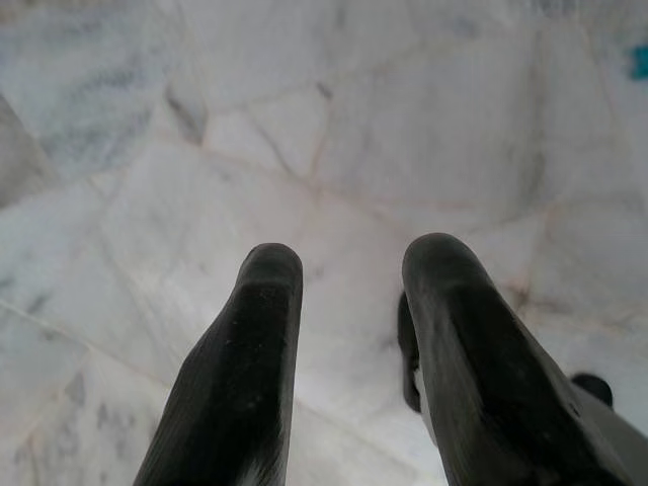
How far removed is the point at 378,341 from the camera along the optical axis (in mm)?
646

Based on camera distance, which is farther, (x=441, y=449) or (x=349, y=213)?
(x=349, y=213)

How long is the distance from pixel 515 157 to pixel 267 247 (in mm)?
654

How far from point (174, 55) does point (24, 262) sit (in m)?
0.43

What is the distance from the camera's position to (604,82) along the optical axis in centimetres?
65.1

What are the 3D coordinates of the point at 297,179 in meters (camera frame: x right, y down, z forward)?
(-0.050, -0.102, 0.677)

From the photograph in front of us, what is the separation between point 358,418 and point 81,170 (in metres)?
0.62

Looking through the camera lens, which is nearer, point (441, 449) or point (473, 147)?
point (441, 449)

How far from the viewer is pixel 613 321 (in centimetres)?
62.1

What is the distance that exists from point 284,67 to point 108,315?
0.51m

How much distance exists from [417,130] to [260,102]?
0.866 ft

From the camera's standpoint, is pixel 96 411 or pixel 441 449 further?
pixel 96 411

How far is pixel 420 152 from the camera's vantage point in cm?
66.4

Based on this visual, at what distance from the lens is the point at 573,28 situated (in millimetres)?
661

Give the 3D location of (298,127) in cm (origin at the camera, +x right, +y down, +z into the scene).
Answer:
(-4.9, -19.1, 68.2)

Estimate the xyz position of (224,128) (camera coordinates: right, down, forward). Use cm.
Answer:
(-17.3, -19.1, 69.0)

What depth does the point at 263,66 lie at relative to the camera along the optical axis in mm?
693

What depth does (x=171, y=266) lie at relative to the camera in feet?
2.24

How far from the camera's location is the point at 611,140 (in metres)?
0.64

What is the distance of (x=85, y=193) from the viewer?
0.69 metres

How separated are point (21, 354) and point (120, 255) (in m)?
0.23
